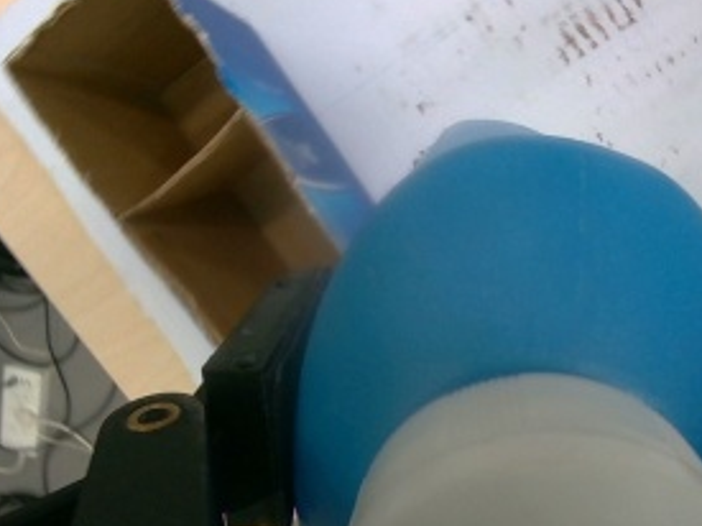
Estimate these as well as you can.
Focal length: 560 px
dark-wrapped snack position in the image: Not visible.
nearest pick (pixel [271, 243], pixel [208, 437]): Pixel [208, 437].
box position in the image: [172, 182]
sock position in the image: No sock in this image.
